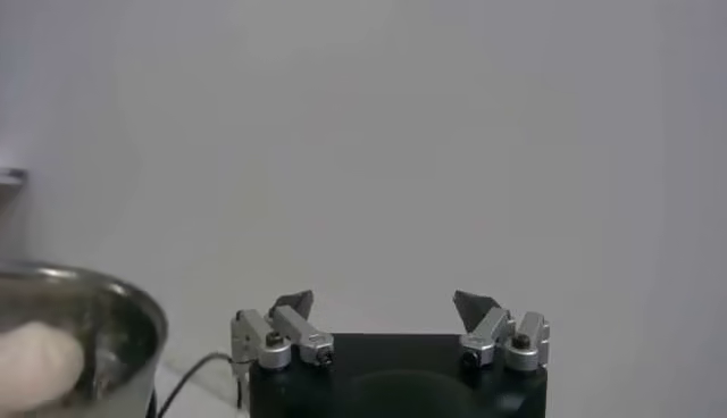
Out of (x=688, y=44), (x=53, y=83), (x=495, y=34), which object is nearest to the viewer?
(x=688, y=44)

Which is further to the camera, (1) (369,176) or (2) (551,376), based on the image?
(1) (369,176)

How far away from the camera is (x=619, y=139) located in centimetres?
35.2

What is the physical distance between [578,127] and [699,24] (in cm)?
12.4

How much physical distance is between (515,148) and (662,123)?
4.99 inches

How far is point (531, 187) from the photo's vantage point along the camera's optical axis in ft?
1.259

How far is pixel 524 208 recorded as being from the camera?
38.6 cm

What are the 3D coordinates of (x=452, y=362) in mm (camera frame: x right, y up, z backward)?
(33, -58, -147)

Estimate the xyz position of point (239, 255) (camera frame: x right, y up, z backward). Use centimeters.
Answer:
(-18.7, -6.0, -54.7)

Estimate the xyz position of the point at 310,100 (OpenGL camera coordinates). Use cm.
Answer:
(-7.5, 14.9, -49.6)

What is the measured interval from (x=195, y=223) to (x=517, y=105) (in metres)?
0.482

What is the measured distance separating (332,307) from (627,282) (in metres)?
0.322

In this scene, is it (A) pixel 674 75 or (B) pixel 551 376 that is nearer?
(A) pixel 674 75

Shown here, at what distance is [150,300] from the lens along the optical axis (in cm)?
35.3

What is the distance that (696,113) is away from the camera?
1.082 feet

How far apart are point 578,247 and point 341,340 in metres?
0.300

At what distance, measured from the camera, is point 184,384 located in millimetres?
568

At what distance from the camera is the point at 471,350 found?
0.147 m

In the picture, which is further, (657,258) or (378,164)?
(378,164)

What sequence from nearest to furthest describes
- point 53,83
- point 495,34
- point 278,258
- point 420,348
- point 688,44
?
point 420,348 → point 688,44 → point 495,34 → point 278,258 → point 53,83

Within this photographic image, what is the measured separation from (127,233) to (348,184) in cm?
44.0

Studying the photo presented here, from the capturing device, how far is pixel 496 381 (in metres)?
0.137

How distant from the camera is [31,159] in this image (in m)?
0.777
